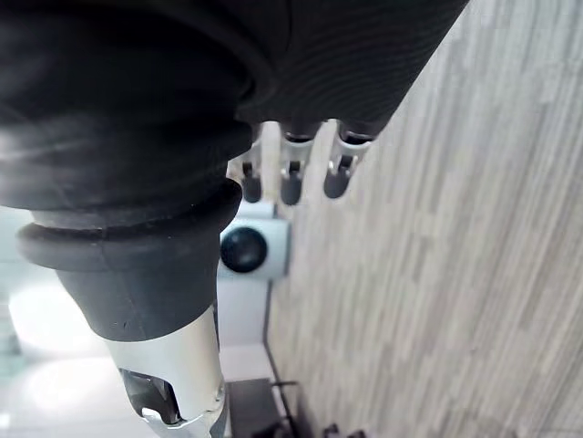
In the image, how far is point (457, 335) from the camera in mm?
722

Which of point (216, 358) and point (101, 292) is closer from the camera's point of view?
point (101, 292)

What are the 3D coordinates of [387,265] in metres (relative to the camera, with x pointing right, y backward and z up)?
(0.358, -0.947, -0.123)

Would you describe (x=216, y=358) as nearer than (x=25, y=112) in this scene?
No

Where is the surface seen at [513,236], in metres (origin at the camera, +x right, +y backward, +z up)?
(0.503, -0.599, -0.014)

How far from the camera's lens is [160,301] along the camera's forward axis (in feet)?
0.21

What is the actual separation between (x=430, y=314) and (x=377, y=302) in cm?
21.6

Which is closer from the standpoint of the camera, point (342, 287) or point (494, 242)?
point (494, 242)

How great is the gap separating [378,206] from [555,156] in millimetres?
499

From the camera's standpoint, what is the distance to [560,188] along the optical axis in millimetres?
519

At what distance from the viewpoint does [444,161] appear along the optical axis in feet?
2.43

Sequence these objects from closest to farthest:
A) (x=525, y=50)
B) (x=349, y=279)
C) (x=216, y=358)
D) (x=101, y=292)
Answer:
(x=101, y=292) → (x=216, y=358) → (x=525, y=50) → (x=349, y=279)

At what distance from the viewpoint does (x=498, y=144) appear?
614 mm

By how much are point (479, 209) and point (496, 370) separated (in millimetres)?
380

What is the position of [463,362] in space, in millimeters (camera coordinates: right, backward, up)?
(466, -712, -344)

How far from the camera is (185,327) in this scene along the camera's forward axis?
76mm

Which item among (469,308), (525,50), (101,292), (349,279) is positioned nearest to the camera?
(101,292)

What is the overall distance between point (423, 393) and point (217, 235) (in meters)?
1.00

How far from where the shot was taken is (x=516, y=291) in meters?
0.60

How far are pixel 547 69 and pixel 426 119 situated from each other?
286mm

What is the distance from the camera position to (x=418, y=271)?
832 millimetres

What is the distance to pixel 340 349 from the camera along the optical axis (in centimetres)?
122.2

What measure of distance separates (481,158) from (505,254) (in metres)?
0.23
